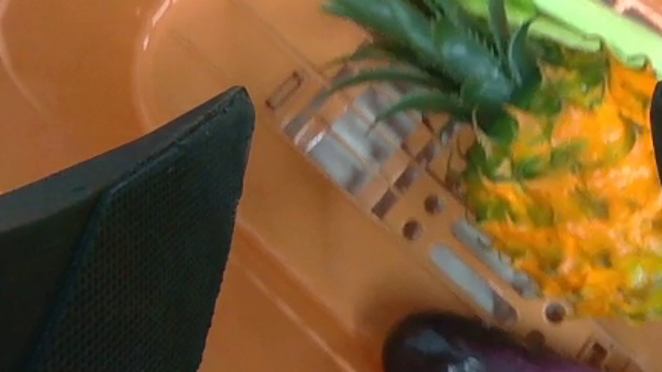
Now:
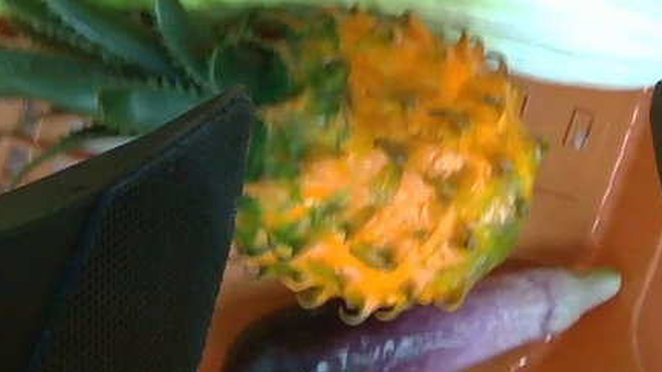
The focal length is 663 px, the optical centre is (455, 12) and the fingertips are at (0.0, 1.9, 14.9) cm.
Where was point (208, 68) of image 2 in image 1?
[508, 49]
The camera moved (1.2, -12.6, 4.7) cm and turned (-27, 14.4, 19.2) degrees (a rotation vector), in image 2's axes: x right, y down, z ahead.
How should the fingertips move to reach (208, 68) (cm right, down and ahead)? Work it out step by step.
In image 1: (508, 49)
Lens distortion: small
With the camera's turn undone = (508, 49) rotated by (27, -14.4, -19.2) degrees = (290, -269)
Shift in y = -269 − 68 = -337 px
Pixels from centre = -269 − 12 = -281 px
Depth = (focal length × move down − pixels from centre × move ahead) / shift = (663 × (-12.6) − (-281) × 4.7) / (-337) = (-8353.8 − (-1320.7)) / (-337) = -7033.1 / (-337) = 20.9 cm
Right of the camera = (x − centre x) × depth / focal length = (208 − 455) × 20.9 / 663 = -7.8 cm
Down from the camera = (y − centre y) × depth / focal length = (68 − 12) × 20.9 / 663 = 1.8 cm
Offset = (right, down, depth) − fingertips = (-7.8, 1.8, 20.9) − (0.0, 1.9, 14.9) = (-7.8, -0.1, 6.0) cm
Between the fingers? no
